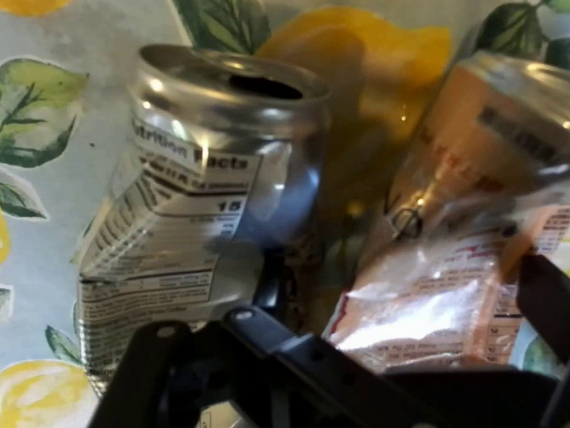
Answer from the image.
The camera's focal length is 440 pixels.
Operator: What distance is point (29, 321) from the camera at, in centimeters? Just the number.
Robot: 23.1
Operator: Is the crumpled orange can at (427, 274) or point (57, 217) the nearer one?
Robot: crumpled orange can at (427, 274)
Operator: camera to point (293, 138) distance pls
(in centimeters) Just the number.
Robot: 12.2
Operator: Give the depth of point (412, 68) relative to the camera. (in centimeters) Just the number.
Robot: 14.3
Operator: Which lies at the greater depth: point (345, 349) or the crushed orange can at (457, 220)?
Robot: point (345, 349)
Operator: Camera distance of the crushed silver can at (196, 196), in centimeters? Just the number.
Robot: 12.5
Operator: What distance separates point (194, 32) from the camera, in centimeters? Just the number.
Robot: 15.3
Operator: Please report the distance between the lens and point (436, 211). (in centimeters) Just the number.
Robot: 13.1
